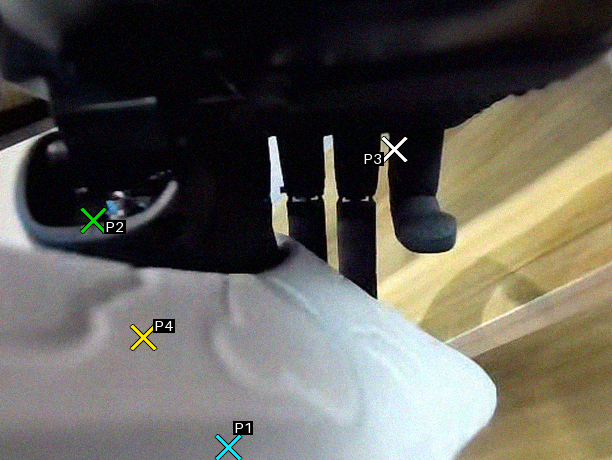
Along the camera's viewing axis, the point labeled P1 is 4.9 centimeters out.
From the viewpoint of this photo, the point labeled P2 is 5.7 centimeters away.
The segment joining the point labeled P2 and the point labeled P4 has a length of 2.1 centimeters.
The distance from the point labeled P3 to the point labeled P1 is 9.5 centimeters.
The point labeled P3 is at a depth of 11.5 centimeters.
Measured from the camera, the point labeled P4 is 5.0 centimeters away.
